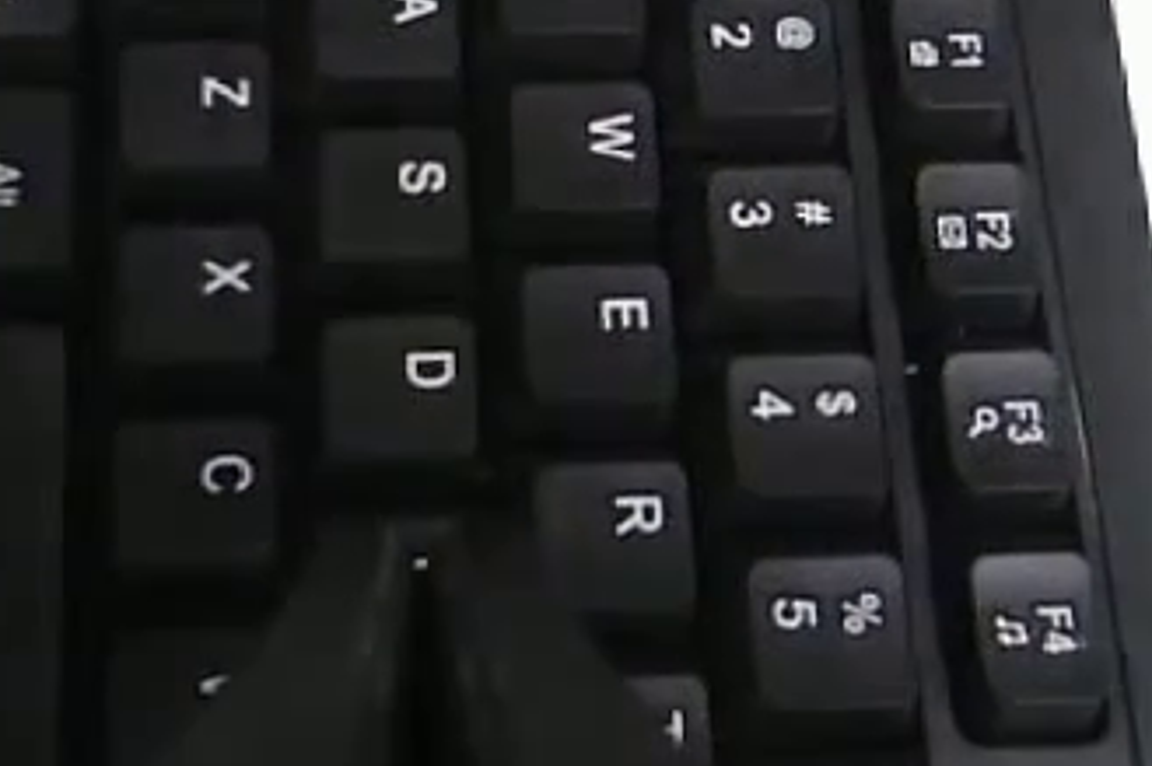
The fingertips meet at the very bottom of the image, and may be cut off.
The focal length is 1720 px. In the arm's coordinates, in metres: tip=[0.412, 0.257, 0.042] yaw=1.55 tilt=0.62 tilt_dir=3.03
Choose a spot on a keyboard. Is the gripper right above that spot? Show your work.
Keyboard: pixel (418, 82)
Where the gripper would land: (365, 724)
Offset right in the picture ≈ 0.004 m
Offset up in the picture ≈ 0.061 m
Picture right, in the arm's axes = (cos(yaw), sin(yaw)) = (cos(1.55), sin(1.55)) = (0.021, 1.000)
Picture up, in the arm's axes = (-sin(yaw), cos(yaw)) = (-1.000, 0.021)
Move = offset right × picture right + offset up × picture up = 0.004 × (0.021, 1.000) + 0.061 × (-1.000, 0.021) = (-0.061, 0.005) m
Target = tip + move = (0.412, 0.257) + (-0.061, 0.005) = (0.351, 0.262) m
Length of the move = √((-0.061)² + 0.005²) = 0.061 m
Lined up (within 0.02 m)? 0.061 ≥ 0.02, so no
